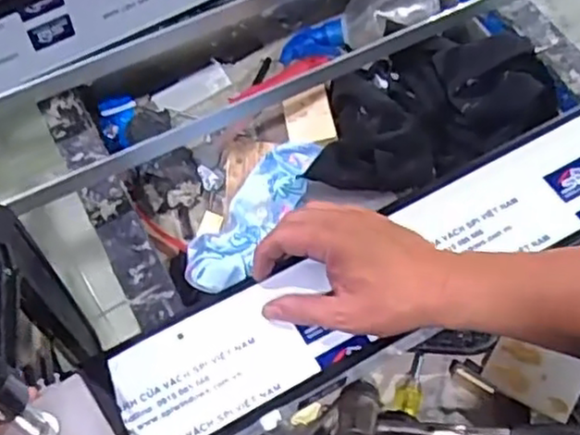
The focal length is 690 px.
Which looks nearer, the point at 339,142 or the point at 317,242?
the point at 317,242

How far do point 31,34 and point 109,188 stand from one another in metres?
0.17

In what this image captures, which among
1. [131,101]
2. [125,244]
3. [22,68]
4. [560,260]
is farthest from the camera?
[131,101]

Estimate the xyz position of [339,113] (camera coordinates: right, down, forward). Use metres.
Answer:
(0.054, -0.114, 0.762)

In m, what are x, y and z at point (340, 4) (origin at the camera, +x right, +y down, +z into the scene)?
(0.065, -0.274, 0.895)

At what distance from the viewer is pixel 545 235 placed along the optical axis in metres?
0.57

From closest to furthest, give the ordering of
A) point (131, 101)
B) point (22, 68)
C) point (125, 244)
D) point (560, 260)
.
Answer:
point (560, 260)
point (125, 244)
point (22, 68)
point (131, 101)

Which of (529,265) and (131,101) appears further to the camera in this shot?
(131,101)

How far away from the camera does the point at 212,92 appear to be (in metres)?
0.82

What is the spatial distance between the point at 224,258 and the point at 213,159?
15.0 centimetres

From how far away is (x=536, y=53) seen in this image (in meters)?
0.75

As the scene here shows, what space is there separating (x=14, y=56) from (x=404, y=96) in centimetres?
41.5

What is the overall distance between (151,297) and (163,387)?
111 mm

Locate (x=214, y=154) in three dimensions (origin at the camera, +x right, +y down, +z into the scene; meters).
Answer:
(-0.084, -0.070, 0.764)

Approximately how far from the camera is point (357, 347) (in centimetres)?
52.4

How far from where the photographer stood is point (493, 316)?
1.545ft

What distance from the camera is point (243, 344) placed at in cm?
52.7

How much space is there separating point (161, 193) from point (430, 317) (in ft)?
1.15

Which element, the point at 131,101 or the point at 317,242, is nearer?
the point at 317,242

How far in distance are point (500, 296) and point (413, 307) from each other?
2.26 inches

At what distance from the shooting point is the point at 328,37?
0.82 m

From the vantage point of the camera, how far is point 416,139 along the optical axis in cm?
73.7

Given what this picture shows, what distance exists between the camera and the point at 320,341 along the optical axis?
525 mm
